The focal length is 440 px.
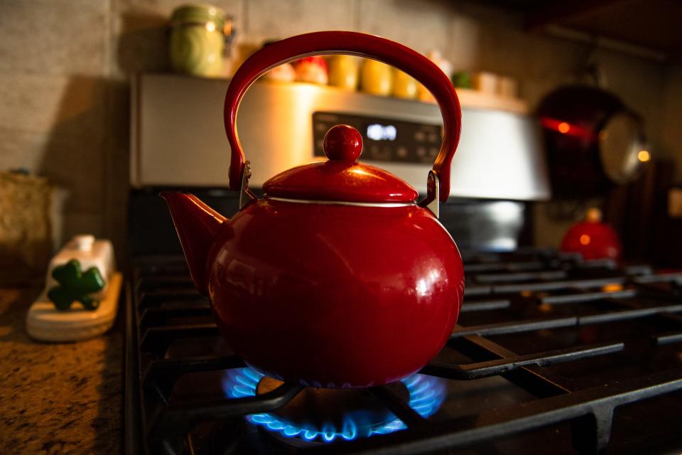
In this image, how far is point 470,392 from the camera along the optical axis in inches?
16.3

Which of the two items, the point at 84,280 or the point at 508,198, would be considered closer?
the point at 84,280

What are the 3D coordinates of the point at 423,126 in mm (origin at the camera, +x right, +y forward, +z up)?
(174, 935, 212)

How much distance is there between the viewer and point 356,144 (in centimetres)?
36

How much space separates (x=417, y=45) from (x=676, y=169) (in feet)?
3.41

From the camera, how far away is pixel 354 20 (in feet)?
3.35

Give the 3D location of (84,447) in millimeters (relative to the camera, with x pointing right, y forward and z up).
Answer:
(-175, 302, -150)

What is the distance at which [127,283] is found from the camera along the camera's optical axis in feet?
2.23

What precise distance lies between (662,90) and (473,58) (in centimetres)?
84

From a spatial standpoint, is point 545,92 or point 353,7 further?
point 545,92

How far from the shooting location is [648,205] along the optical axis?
1.40 meters

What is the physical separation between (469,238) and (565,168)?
34cm

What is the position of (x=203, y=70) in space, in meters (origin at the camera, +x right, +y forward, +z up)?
(-0.25, 0.82, 0.29)

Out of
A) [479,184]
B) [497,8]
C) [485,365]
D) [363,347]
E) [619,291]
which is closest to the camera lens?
[363,347]

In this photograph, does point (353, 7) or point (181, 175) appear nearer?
point (181, 175)

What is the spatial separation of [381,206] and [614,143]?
1023 millimetres

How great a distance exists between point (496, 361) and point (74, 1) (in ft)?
3.01

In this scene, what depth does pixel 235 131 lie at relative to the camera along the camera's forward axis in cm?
38

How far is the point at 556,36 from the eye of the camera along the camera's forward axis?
130 centimetres

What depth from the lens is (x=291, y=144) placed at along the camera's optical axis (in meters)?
0.83

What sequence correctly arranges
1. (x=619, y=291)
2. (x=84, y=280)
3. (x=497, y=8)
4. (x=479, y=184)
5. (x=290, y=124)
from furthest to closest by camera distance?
(x=497, y=8)
(x=479, y=184)
(x=290, y=124)
(x=619, y=291)
(x=84, y=280)

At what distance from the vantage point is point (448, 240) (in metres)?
0.36

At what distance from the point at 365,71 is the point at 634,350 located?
2.32 ft
